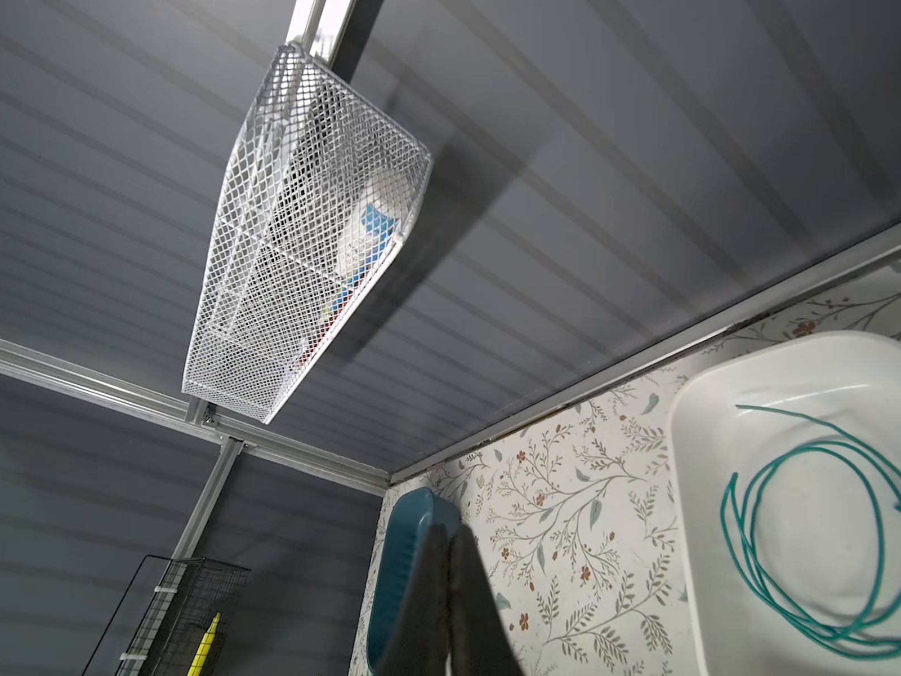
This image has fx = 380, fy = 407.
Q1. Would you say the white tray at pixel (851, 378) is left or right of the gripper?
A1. Right

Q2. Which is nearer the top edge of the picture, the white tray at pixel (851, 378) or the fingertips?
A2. The white tray at pixel (851, 378)

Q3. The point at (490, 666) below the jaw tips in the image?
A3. Yes

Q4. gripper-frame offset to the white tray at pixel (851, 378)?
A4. 299 mm right / 68 mm down / 169 mm forward

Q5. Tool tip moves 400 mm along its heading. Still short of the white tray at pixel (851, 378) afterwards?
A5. No

